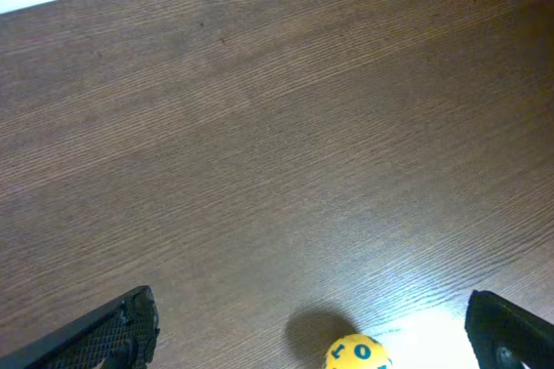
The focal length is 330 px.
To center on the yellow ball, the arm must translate right.
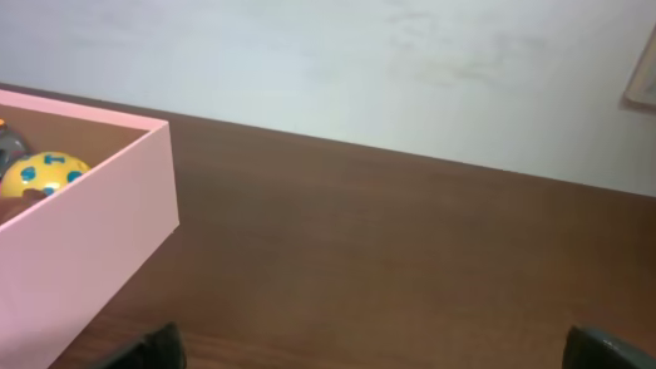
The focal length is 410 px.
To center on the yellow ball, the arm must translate left.
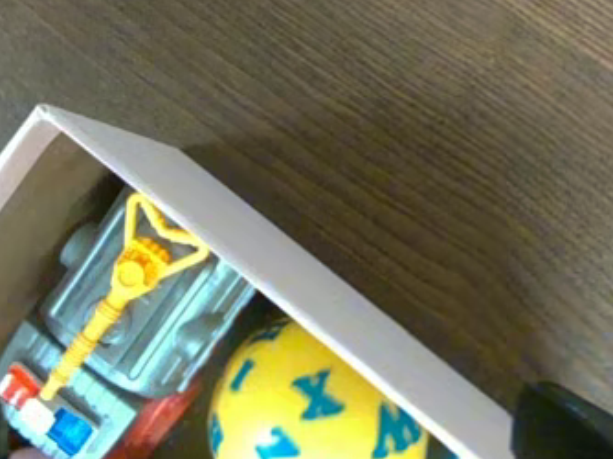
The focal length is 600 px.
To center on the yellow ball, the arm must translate right.
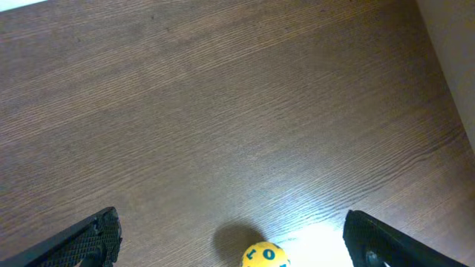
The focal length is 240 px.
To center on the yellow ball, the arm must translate right.
